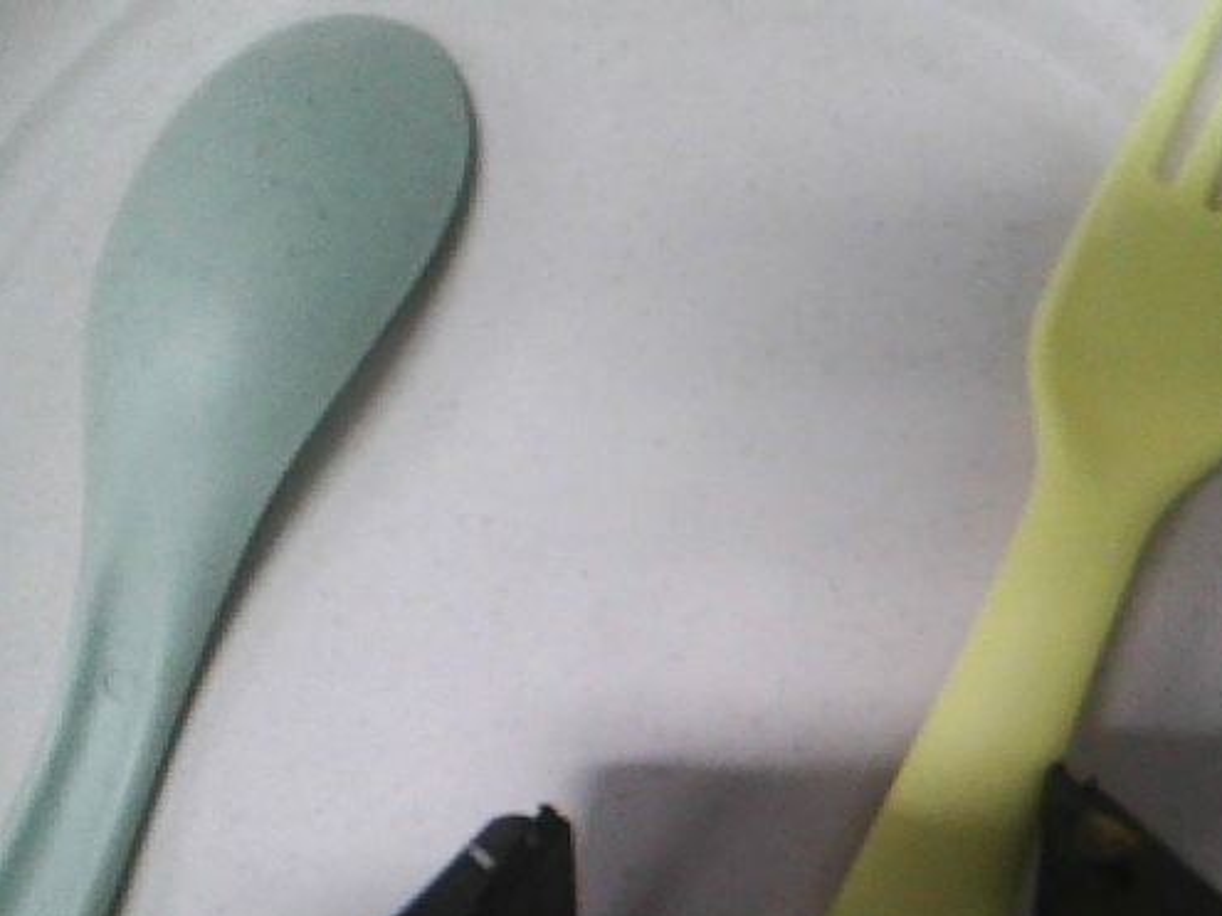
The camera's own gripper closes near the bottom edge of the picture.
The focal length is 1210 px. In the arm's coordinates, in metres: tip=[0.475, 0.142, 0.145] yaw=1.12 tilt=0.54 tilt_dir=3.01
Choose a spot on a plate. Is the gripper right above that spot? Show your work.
Plate: at (714, 374)
Going straight down, the gripper lands at: (820, 889)
Gap right in the image ≈ -0.012 m
Gap up in the image ≈ 0.057 m
Image right, in the arm's axes = (cos(yaw), sin(yaw)) = (cos(1.12), sin(1.12)) = (0.436, 0.900)
Image up, in the arm's axes = (-sin(yaw), cos(yaw)) = (-0.900, 0.436)
Move = gap right × image right + gap up × image up = -0.012 × (0.436, 0.900) + 0.057 × (-0.900, 0.436) = (-0.057, 0.014) m
Target = tip + move = (0.475, 0.142) + (-0.057, 0.014) = (0.418, 0.156) m
Distance to move = √((-0.057)² + 0.014²) = 0.059 m
Lined up (within 0.02 m)? 0.059 ≥ 0.02, so no
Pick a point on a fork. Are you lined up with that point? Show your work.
Fork: at (1104, 470)
Going straight down, the gripper lands at: (820, 889)
Gap right in the image ≈ 0.030 m
Gap up in the image ≈ 0.041 m
Image right, in the arm's axes = (cos(yaw), sin(yaw)) = (cos(1.12), sin(1.12)) = (0.436, 0.900)
Image up, in the arm's axes = (-sin(yaw), cos(yaw)) = (-0.900, 0.436)
Move = gap right × image right + gap up × image up = 0.030 × (0.436, 0.900) + 0.041 × (-0.900, 0.436) = (-0.024, 0.045) m
Target = tip + move = (0.475, 0.142) + (-0.024, 0.045) = (0.451, 0.187) m
Distance to move = √((-0.024)² + 0.045²) = 0.051 m
Lined up (within 0.02 m)? 0.051 ≥ 0.02, so no
